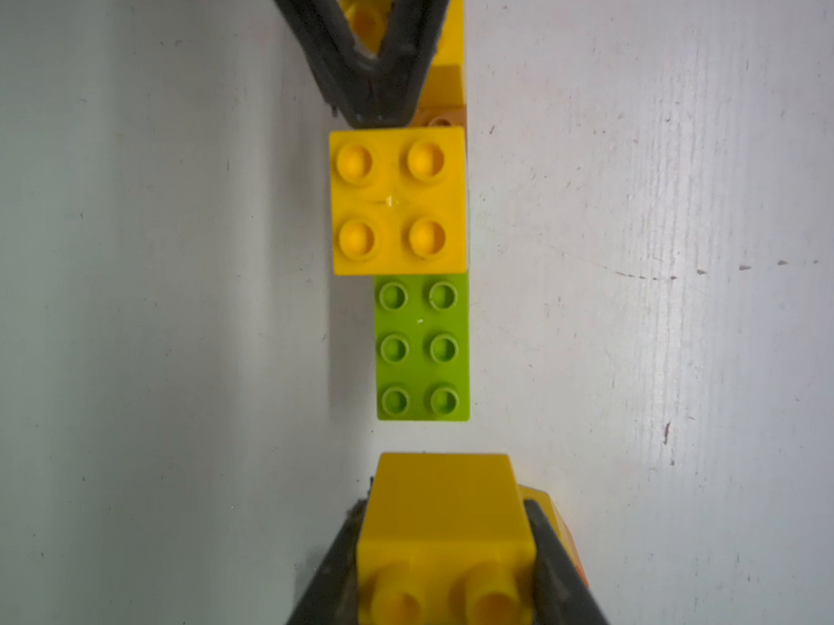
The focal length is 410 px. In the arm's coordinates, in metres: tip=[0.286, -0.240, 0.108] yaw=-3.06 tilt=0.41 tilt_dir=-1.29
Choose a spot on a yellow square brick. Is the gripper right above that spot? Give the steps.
Yellow square brick: at (444, 562)
Going straight down, the gripper lands at: (448, 521)
Error right in the image ≈ 0.002 m
Error up in the image ≈ 0.008 m (measured parallel to the ground, though from here the point appears below the landing spot)
Image right, in the arm's axes = (cos(yaw), sin(yaw)) = (cos(-3.06), sin(-3.06)) = (-0.997, -0.082)
Image up, in the arm's axes = (-sin(yaw), cos(yaw)) = (0.082, -0.997)
Move = error right * image right + error up * image up = 0.002 * (-0.997, -0.082) + 0.008 * (0.082, -0.997) = (-0.001, -0.008) m
New position = tip + move = (0.286, -0.240) + (-0.001, -0.008) = (0.285, -0.248) m
Length of the move = sqrt((-0.001)^2 + (-0.008)^2) = 0.008 m
Lined up (within 0.02 m)? 0.008 < 0.02, so yes
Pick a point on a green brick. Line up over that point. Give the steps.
Green brick: at (422, 346)
Going straight down, the gripper lands at: (448, 521)
Error right in the image ≈ -0.008 m
Error up in the image ≈ 0.035 m
Image right, in the arm's axes = (cos(yaw), sin(yaw)) = (cos(-3.06), sin(-3.06)) = (-0.997, -0.082)
Image up, in the arm's axes = (-sin(yaw), cos(yaw)) = (0.082, -0.997)
Move = error right * image right + error up * image up = -0.008 * (-0.997, -0.082) + 0.035 * (0.082, -0.997) = (0.011, -0.034) m
New position = tip + move = (0.286, -0.240) + (0.011, -0.034) = (0.297, -0.274) m
Length of the move = sqrt(0.011^2 + (-0.034)^2) = 0.036 m
Lined up before the move (within 0.02 m)? 0.036 >= 0.02, so no
